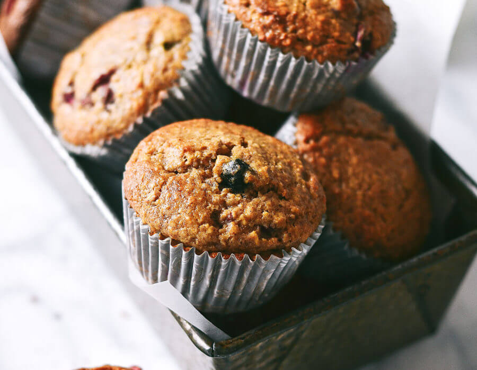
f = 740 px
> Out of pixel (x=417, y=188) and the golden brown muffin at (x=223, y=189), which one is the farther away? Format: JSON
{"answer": "pixel (x=417, y=188)"}
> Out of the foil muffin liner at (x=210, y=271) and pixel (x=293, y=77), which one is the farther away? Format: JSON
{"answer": "pixel (x=293, y=77)"}
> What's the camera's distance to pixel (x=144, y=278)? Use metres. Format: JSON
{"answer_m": 0.278}
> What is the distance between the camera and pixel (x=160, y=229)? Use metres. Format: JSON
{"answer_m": 0.250}
